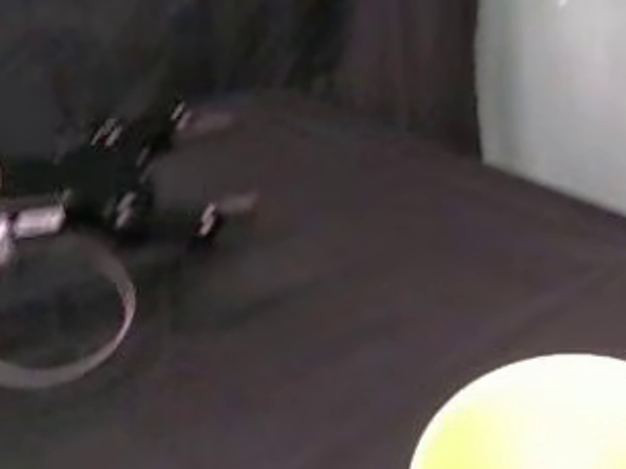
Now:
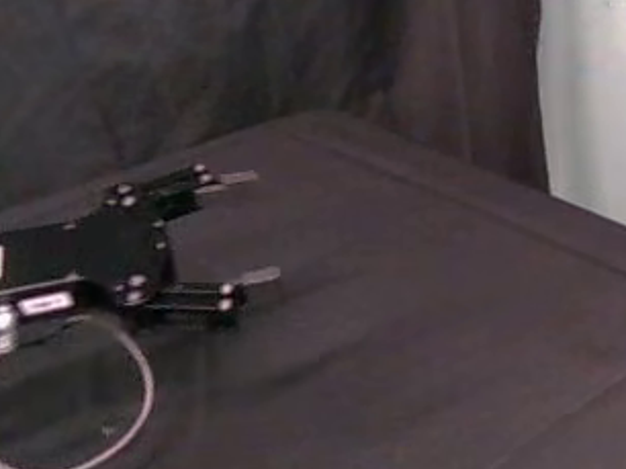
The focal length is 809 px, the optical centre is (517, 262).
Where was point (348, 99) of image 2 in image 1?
[294, 78]
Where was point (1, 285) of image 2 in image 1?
[2, 196]
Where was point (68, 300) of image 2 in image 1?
[61, 216]
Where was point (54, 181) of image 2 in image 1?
[3, 142]
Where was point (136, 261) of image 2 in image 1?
[122, 186]
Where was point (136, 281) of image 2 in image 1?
[126, 199]
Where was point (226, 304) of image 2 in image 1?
[205, 228]
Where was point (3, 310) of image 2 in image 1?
[2, 221]
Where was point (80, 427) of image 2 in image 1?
[55, 347]
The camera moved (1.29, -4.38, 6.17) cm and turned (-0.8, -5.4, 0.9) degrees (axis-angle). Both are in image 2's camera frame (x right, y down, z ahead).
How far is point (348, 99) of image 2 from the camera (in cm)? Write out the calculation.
Same point in image 1: (294, 78)
Lens distortion: small
With the camera's turn undone = (294, 78) rotated by (0.8, 5.4, -0.9) degrees = (371, 73)
Parallax in y = 73 − 99 = -26 px
Pixels from centre = 73 − 262 = -189 px
Depth = (focal length × move down − pixels from centre × move ahead) / parallax = (809 × (-4.38) − (-189) × 6.17) / (-26) = (-3543.42 − (-1166.13)) / (-26) = -2377.29 / (-26) = 91.4 cm
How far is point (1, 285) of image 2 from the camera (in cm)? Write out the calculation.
Same point in image 1: (2, 196)
Lens distortion: too large to triangulate
Depth ≈ 37.6 cm
